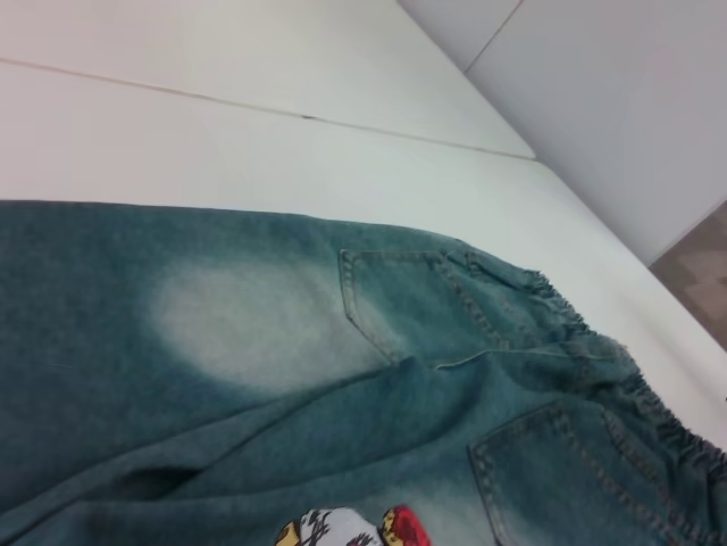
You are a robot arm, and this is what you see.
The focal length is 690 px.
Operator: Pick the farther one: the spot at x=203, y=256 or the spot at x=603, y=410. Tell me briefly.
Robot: The spot at x=603, y=410 is the more distant one.
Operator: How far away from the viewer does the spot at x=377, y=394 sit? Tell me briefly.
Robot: Around 33.1 cm.
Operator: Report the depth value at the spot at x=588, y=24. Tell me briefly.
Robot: Roughly 92.6 cm from the viewpoint.
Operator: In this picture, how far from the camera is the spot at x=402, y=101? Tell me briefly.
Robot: That's 76.0 cm.
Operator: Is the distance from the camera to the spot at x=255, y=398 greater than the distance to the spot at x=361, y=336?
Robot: nope
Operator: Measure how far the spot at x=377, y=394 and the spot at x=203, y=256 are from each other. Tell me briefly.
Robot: The distance is about 11.7 cm.
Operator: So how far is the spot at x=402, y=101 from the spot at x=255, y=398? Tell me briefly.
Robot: approx 51.6 cm
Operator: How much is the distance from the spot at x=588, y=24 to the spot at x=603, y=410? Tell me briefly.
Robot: It's about 62.7 cm.
